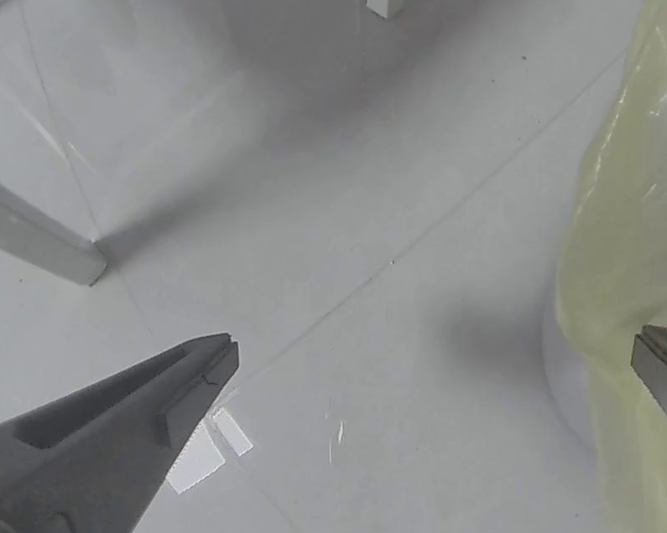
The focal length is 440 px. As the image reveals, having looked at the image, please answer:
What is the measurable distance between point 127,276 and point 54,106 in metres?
0.185

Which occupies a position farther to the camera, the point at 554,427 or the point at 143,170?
the point at 143,170

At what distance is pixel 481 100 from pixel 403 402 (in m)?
0.241

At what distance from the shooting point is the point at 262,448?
0.285 metres

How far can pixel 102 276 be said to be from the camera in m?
0.317

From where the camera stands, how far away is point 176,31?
0.367 m

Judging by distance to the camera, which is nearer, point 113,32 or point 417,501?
point 417,501

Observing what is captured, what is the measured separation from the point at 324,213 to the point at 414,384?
13.2cm

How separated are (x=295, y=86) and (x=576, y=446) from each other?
34.2 cm

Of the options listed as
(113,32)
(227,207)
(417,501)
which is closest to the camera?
(417,501)

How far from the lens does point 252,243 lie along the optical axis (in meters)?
0.315

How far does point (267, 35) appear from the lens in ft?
1.173

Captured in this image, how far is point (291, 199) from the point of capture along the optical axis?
320mm

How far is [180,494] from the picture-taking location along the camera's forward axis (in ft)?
0.923

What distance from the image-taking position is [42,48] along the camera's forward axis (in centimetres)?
37.5

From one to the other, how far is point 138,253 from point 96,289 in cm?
4.1

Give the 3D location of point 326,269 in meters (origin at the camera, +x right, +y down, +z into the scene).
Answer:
(-0.005, 0.002, 0.307)

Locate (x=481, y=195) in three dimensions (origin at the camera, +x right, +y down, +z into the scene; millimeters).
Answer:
(109, -50, 310)

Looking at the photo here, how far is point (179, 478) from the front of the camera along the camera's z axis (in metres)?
0.284

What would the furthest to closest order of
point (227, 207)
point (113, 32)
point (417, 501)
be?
point (113, 32)
point (227, 207)
point (417, 501)

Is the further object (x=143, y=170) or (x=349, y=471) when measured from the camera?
(x=143, y=170)

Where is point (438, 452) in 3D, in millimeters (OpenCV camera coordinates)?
(61, 121, 275)

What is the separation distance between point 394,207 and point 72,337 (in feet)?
0.827
